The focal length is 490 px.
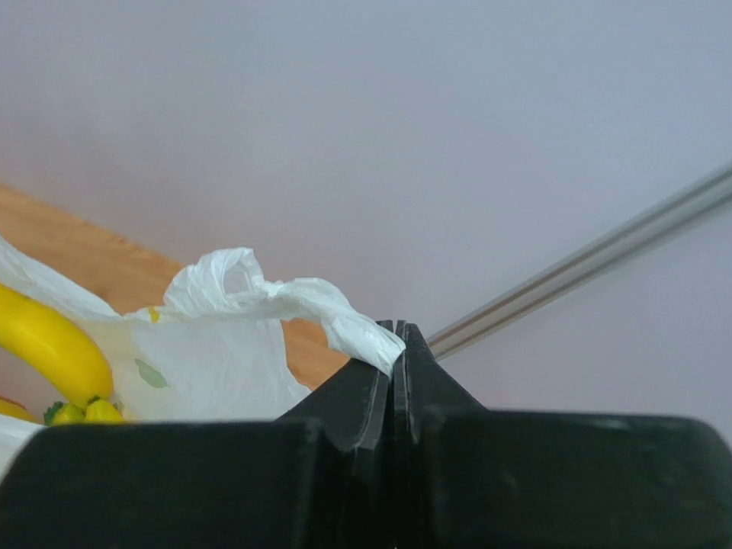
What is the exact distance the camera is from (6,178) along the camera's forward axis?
589 millimetres

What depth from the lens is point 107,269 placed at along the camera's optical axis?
64.3cm

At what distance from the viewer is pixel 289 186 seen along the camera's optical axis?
1.848 feet

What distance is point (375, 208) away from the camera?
1.878ft

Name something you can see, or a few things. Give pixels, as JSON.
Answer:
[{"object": "yellow banana", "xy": [20, 325]}]

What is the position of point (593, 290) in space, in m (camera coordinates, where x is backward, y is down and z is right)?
(-0.560, 0.019, 0.267)

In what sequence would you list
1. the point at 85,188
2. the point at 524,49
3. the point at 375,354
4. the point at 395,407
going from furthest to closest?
the point at 85,188, the point at 524,49, the point at 375,354, the point at 395,407

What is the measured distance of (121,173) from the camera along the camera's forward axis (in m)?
0.571

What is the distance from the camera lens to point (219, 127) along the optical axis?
0.516 meters

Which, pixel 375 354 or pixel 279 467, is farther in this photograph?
pixel 375 354

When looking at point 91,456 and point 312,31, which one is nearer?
point 91,456

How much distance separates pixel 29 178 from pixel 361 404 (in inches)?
25.61

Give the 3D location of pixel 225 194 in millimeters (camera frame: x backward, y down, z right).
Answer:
(-582, -94, -163)

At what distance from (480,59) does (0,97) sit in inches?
18.80

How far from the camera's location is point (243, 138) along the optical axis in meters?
0.522

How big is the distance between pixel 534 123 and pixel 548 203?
10.3 centimetres

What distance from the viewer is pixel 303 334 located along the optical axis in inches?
30.03

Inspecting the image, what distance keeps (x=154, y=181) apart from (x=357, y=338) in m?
0.535
